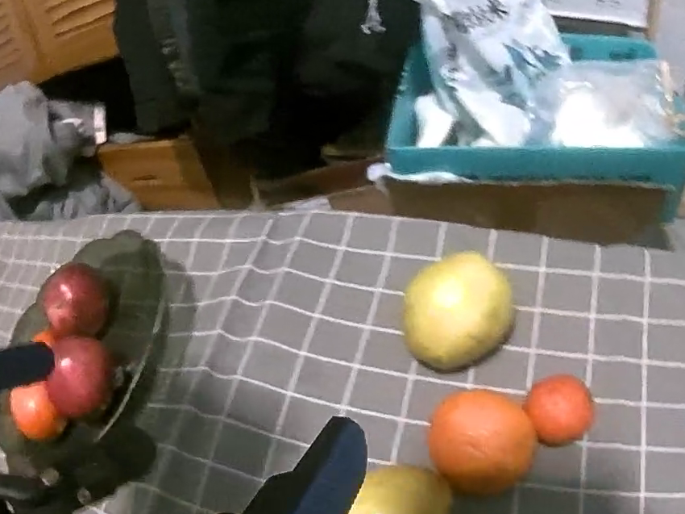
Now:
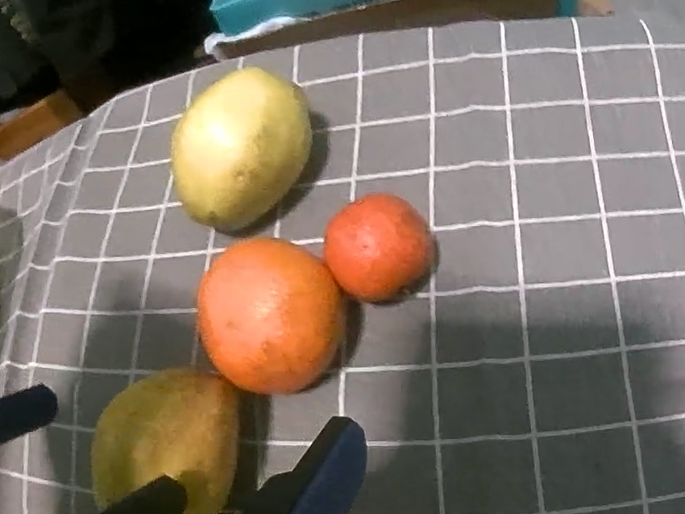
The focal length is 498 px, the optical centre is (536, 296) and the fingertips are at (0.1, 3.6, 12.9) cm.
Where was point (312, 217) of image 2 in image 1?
[501, 372]
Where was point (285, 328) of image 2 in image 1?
[511, 455]
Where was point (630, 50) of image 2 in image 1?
out of view
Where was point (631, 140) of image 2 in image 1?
out of view
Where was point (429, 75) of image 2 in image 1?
[593, 284]
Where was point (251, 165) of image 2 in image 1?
[480, 333]
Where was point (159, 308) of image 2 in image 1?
[361, 408]
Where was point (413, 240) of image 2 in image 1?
[590, 411]
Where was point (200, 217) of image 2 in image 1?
[423, 354]
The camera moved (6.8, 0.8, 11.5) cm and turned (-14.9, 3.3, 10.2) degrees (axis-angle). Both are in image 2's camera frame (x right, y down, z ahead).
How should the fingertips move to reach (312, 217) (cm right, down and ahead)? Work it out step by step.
Same point in image 1: (501, 372)
Lens distortion: too large to triangulate
Estimated depth ~ 22.8 cm
Right of the camera ~ -11.2 cm
Down from the camera ~ -3.9 cm
Offset = (right, down, depth) - fingertips = (-11.2, -3.9, 22.8) - (0.1, 3.6, 12.9) = (-11.3, -7.5, 9.9) cm
If I closed now, would that point be between the fingertips? no
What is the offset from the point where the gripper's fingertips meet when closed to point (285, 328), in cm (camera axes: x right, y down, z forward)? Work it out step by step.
Same point in image 1: (511, 455)
Lens distortion: too large to triangulate
Estimated depth ~ 16.0 cm
Right of the camera ~ -8.9 cm
Down from the camera ~ 1.1 cm
Offset = (right, down, depth) - fingertips = (-8.9, 1.1, 16.0) - (0.1, 3.6, 12.9) = (-9.0, -2.5, 3.1) cm
If I closed now, would that point be between the fingertips? no
